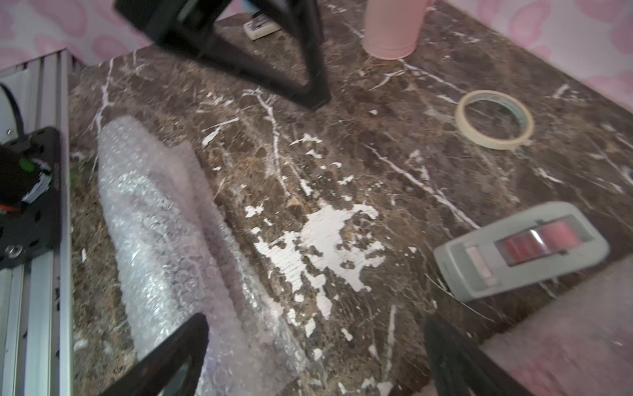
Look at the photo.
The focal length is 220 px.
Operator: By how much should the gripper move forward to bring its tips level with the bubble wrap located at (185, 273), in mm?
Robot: Around 73 mm.
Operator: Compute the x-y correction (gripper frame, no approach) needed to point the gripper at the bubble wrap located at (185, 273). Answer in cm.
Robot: Left: 10.7 cm, down: 4.4 cm.
